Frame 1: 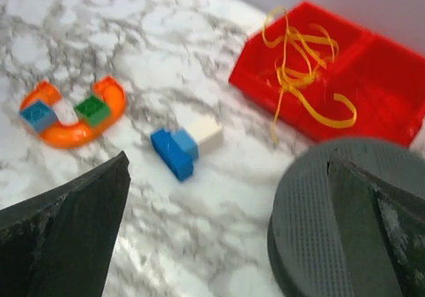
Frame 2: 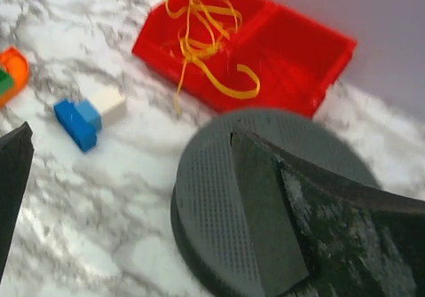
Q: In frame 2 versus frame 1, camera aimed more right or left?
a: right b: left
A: a
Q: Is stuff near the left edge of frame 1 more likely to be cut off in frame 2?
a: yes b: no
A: a
